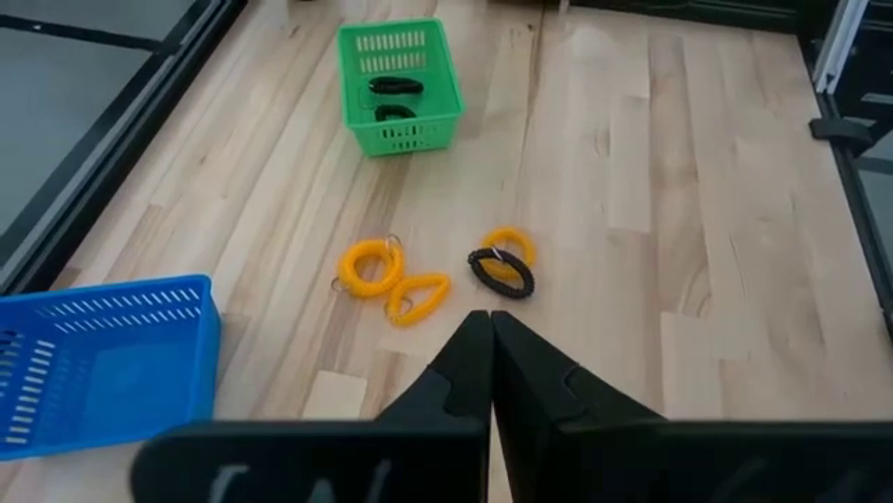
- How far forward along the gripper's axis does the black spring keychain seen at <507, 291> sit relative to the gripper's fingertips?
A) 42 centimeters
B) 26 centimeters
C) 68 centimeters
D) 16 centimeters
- B) 26 centimeters
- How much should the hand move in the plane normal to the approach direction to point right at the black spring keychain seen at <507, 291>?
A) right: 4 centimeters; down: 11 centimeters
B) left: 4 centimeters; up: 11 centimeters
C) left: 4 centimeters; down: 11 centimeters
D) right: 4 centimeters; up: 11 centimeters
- A) right: 4 centimeters; down: 11 centimeters
